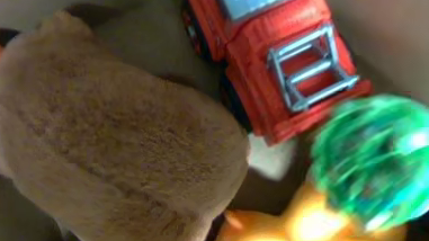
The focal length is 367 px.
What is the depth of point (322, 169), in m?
0.143
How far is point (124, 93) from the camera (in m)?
0.120
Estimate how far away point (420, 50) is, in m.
0.134
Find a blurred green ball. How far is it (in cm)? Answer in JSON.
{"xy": [384, 161], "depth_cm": 12.9}
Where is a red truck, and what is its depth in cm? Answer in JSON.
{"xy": [277, 42], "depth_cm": 13.9}
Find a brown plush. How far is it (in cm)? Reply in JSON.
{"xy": [115, 161], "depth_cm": 11.5}
